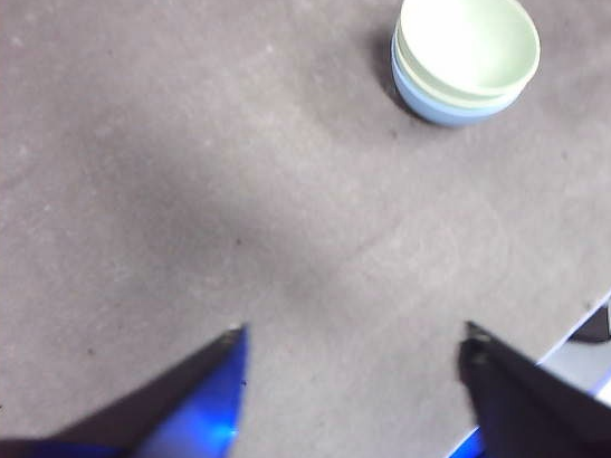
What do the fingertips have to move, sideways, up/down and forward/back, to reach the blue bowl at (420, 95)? right 0.063 m, then up 0.029 m, then forward 0.389 m
